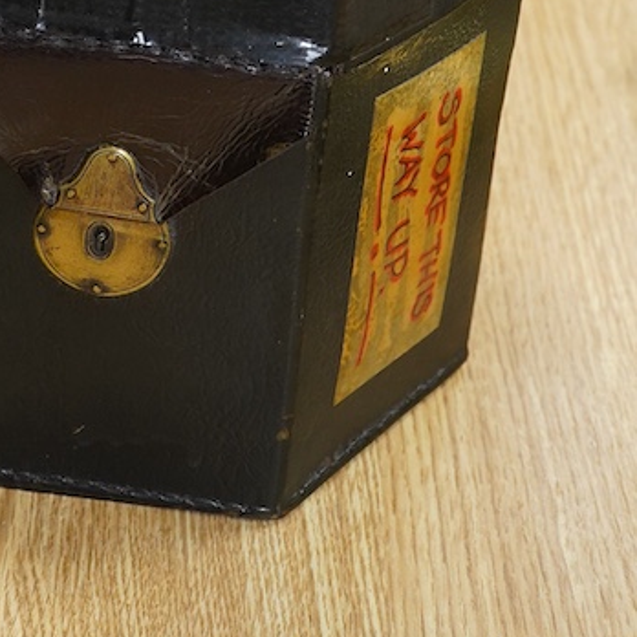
Operator: Depth to the brass lock plate @ <103, 227>, please. [centimetres] No need to be exact.
Robot: approx. 64 cm
Operator: Depth to the black leather case @ <174, 85>, please. [centimetres] No need to be exact.
Robot: approx. 62 cm
Operator: Depth to pixel <626, 178>, please. [centimetres] No need to be exact.
Robot: approx. 85 cm
Operator: Depth to pixel <392, 262>, please. [centimetres] No need to be exact.
Robot: approx. 68 cm
Operator: Depth to pixel <127, 92>, please. [centimetres] No need to be exact.
Robot: approx. 63 cm
Operator: Depth to pixel <394, 339>, please. [centimetres] No need to be exact.
Robot: approx. 70 cm
